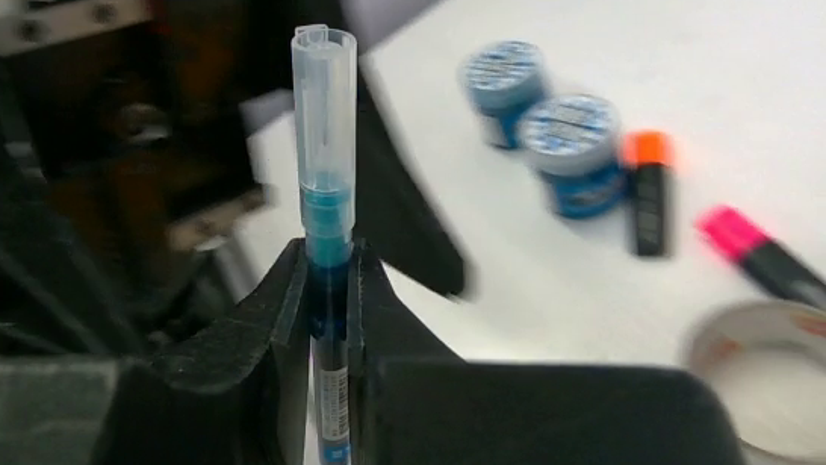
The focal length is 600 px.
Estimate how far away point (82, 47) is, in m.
0.163
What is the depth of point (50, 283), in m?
0.129
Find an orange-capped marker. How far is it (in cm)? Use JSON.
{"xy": [649, 146], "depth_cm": 43.6}
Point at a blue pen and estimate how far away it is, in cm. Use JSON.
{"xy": [322, 53], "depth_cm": 10.0}
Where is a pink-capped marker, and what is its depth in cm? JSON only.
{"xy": [767, 262], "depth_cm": 34.6}
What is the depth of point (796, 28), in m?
0.469
